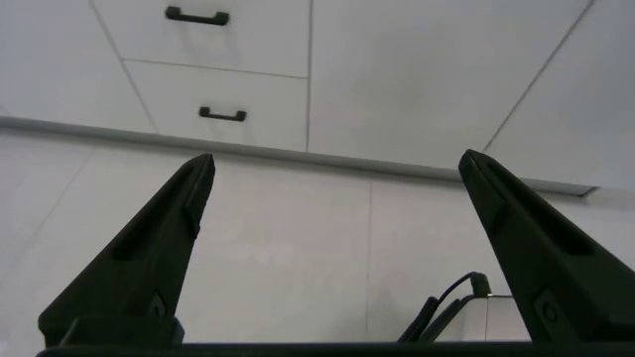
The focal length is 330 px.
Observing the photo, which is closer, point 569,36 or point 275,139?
point 569,36

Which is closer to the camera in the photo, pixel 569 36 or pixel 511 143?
pixel 569 36

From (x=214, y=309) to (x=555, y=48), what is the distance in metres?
0.742

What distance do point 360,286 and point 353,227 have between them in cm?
13.7

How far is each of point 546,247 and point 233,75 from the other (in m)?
0.608

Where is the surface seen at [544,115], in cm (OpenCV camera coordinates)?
(42.5, -12.7, 60.1)

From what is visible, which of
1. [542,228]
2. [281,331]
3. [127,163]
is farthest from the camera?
[127,163]

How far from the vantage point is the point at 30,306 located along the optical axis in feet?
2.065

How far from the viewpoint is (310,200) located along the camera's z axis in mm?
793

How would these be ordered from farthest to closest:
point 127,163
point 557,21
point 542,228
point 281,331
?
point 127,163 > point 281,331 > point 557,21 > point 542,228

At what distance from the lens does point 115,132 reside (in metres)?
0.841

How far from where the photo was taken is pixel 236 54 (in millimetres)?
573

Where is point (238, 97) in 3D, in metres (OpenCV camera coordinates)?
(-0.155, -0.172, 0.650)

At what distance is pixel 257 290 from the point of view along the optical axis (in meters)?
0.661

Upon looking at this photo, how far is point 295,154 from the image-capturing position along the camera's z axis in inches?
32.60

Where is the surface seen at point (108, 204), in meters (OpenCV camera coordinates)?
(-0.493, 0.050, 0.769)

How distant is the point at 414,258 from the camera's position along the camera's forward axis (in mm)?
718

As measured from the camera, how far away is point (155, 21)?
0.545 m

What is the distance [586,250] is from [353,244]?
660 mm

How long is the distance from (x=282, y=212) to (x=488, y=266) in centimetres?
47.9

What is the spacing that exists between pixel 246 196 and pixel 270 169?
10.1 centimetres

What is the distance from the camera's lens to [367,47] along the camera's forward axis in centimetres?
53.5

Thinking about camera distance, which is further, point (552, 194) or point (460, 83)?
point (552, 194)
